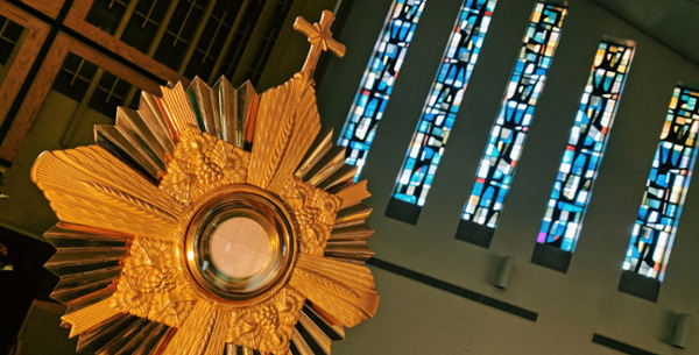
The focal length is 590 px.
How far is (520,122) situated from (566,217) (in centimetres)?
116

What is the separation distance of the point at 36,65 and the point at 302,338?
8.58 ft

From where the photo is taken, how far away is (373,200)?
630cm

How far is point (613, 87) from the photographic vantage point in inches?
267

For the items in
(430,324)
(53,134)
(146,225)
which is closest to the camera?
(146,225)

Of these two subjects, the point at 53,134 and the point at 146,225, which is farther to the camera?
the point at 53,134

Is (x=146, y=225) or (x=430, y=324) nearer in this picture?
(x=146, y=225)

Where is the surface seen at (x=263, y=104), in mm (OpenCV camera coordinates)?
(-301, -258, 2082)

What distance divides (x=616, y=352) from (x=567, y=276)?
855mm

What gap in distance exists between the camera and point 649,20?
649cm

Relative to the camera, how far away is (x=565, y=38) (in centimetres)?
675

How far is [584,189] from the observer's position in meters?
6.54

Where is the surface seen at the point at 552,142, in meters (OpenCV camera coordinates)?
(2.22, -0.38, 6.48)

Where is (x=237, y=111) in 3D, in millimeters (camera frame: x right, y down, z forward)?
(-383, -226, 2018)

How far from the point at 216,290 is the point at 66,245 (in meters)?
0.46

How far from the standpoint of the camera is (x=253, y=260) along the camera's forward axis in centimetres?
197

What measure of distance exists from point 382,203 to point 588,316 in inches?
93.7

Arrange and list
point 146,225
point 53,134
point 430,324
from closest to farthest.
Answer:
point 146,225 → point 53,134 → point 430,324

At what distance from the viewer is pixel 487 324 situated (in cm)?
600

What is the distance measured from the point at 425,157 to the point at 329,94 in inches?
50.5

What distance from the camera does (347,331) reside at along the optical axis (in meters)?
5.85

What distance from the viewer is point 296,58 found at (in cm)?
554

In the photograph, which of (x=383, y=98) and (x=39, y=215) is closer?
(x=39, y=215)
